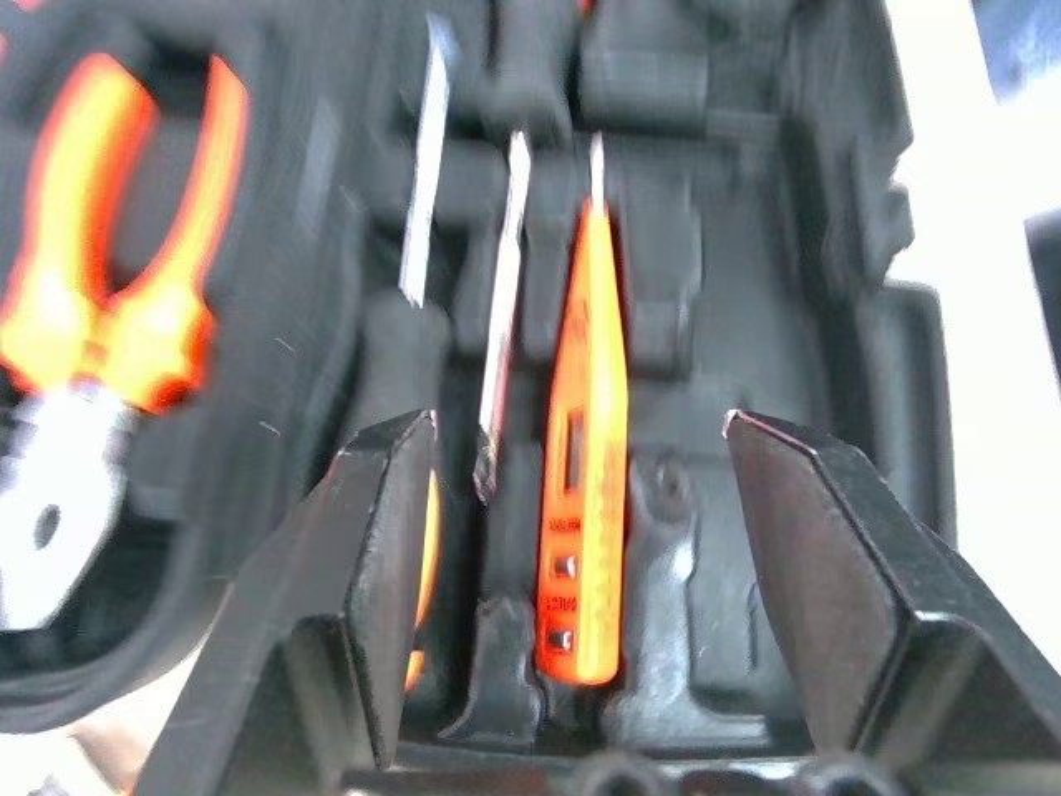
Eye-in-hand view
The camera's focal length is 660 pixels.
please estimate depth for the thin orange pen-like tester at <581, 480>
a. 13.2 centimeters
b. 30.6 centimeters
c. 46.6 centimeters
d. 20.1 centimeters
a. 13.2 centimeters
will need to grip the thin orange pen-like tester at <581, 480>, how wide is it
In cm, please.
1.8 centimeters.
